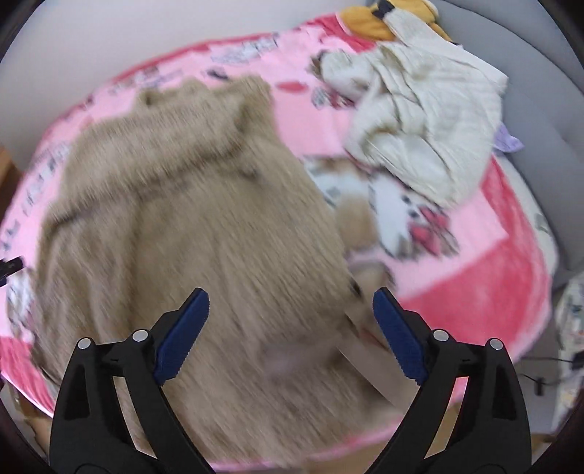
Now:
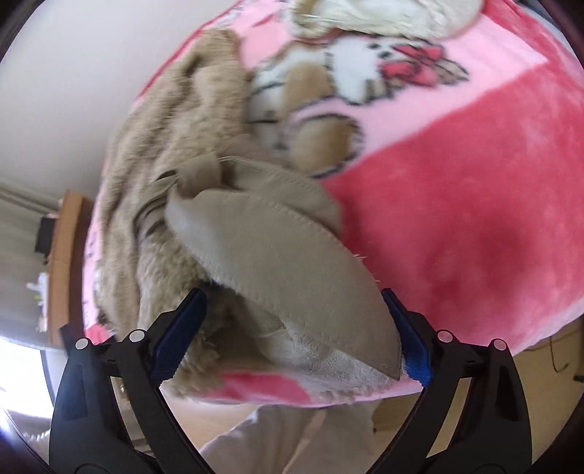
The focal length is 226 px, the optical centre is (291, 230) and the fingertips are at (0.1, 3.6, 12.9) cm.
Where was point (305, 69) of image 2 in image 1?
[361, 205]
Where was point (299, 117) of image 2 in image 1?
[358, 258]
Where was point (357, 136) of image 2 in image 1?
[392, 285]
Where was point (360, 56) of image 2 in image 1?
[395, 205]
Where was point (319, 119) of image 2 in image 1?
[375, 267]
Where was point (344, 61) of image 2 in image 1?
[384, 205]
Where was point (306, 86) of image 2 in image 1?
[364, 228]
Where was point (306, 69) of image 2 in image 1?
[362, 206]
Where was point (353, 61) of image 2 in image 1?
[390, 208]
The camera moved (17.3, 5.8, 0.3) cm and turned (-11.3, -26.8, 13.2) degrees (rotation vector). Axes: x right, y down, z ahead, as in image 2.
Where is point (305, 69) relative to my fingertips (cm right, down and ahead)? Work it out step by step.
Same point in image 1: (361, 205)
Lens distortion: significant, but it mostly cancels in the depth
Corrected for the turn = (361, 205) rotated by (11.3, 26.8, -13.2) degrees = (500, 104)
Parallax in x = 500 - 305 = 195 px
Pixels from centre = 500 - 291 = 209 px
Depth = (focal length * move right - pixels from centre * move ahead) / parallax = (226 * 17.3 - 209 * 0.3) / 195 = (3909.8 - 62.7) / 195 = 3847.1 / 195 = 19.7 cm
Right of the camera: about 1.5 cm
Down from the camera: about -17.4 cm
From the fingertips = (right, down, depth) - fingertips = (1.5, -17.4, 19.7) - (0.1, 3.6, 12.9) = (1.4, -21.0, 6.8) cm
Between the fingers? no
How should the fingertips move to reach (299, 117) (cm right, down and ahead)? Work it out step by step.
Same point in image 1: (358, 258)
Lens distortion: small
Corrected for the turn = (358, 258) rotated by (11.3, 26.8, -13.2) degrees = (505, 178)
Parallax in x = 505 - 299 = 206 px
Pixels from centre = 505 - 291 = 214 px
Depth = (focal length * move right - pixels from centre * move ahead) / parallax = (226 * 17.3 - 214 * 0.3) / 206 = (3909.8 - 64.2) / 206 = 3845.6 / 206 = 18.7 cm
Right of the camera: about 0.8 cm
Down from the camera: about -10.3 cm
From the fingertips = (right, down, depth) - fingertips = (0.8, -10.3, 18.7) - (0.1, 3.6, 12.9) = (0.7, -13.9, 5.8) cm
Between the fingers? no
